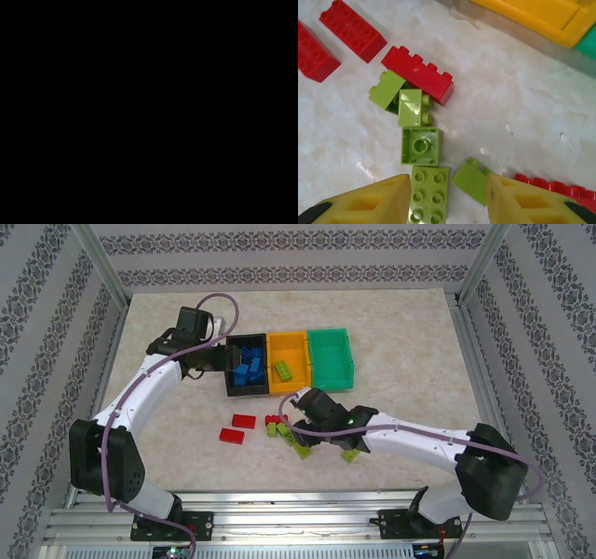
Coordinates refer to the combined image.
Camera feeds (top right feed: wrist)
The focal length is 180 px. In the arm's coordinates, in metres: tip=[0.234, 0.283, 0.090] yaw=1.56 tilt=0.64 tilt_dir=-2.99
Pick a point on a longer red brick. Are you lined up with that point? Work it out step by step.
Longer red brick: at (418, 75)
Spot straight below the gripper: (454, 171)
Offset right in the image ≈ -0.031 m
Offset up in the image ≈ 0.079 m
Image right, in the arm's axes = (cos(yaw), sin(yaw)) = (cos(1.56), sin(1.56)) = (0.011, 1.000)
Image up, in the arm's axes = (-sin(yaw), cos(yaw)) = (-1.000, 0.011)
Move = offset right × image right + offset up × image up = -0.031 × (0.011, 1.000) + 0.079 × (-1.000, 0.011) = (-0.079, -0.030) m
New position = tip + move = (0.234, 0.283) + (-0.079, -0.030) = (0.155, 0.253) m
Distance to move = √((-0.079)² + (-0.030)²) = 0.085 m
Lined up (within 0.02 m)? 0.085 ≥ 0.02, so no
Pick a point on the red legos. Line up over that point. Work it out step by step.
Red legos: at (353, 30)
Spot straight below the gripper: (454, 171)
Offset right in the image ≈ -0.101 m
Offset up in the image ≈ 0.133 m
Image right, in the arm's axes = (cos(yaw), sin(yaw)) = (cos(1.56), sin(1.56)) = (0.011, 1.000)
Image up, in the arm's axes = (-sin(yaw), cos(yaw)) = (-1.000, 0.011)
Move = offset right × image right + offset up × image up = -0.101 × (0.011, 1.000) + 0.133 × (-1.000, 0.011) = (-0.134, -0.100) m
New position = tip + move = (0.234, 0.283) + (-0.134, -0.100) = (0.100, 0.183) m
Distance to move = √((-0.134)² + (-0.100)²) = 0.167 m
Lined up to begin with (within 0.02 m)? 0.167 ≥ 0.02, so no
